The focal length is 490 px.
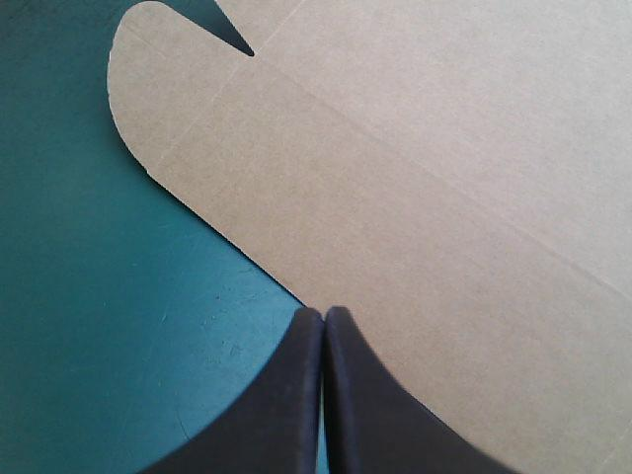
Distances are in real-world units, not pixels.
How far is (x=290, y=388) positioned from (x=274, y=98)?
26.2 centimetres

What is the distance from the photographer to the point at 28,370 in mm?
239

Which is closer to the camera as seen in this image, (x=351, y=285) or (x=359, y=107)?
(x=351, y=285)

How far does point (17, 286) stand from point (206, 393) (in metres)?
0.119

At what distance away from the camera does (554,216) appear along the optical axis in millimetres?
272

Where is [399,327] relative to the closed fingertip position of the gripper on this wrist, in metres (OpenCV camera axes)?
(0.043, 0.027, 0.134)

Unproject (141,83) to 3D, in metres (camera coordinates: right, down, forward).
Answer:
(-0.119, -0.090, 0.338)

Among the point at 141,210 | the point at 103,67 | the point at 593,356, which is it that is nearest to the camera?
the point at 593,356

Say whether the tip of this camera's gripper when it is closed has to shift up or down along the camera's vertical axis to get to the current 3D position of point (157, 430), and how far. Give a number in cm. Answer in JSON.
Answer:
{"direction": "down", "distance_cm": 6.8}

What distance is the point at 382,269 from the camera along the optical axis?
271 millimetres

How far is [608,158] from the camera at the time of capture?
0.921 ft

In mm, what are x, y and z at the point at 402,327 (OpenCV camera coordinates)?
(46, 59, 256)

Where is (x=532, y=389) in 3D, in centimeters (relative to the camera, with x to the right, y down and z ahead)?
(10.6, 8.6, 24.0)

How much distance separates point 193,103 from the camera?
32.7 centimetres

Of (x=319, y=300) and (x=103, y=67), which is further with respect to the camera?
(x=103, y=67)

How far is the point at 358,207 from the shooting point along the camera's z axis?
0.287m

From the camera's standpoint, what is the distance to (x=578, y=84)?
0.301m

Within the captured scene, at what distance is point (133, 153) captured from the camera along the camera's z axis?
0.313 meters

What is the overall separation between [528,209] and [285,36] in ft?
0.639

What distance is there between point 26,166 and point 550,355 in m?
0.318

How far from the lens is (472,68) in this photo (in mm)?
313

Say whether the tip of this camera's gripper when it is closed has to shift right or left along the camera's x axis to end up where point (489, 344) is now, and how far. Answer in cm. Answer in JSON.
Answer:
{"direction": "right", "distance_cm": 8.7}

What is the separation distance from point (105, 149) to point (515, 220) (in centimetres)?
25.4

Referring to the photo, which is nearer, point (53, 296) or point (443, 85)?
point (53, 296)

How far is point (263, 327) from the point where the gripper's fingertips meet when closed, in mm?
140

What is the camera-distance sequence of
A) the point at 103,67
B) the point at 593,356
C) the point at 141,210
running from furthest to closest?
the point at 103,67 → the point at 141,210 → the point at 593,356

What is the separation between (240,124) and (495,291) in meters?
0.184
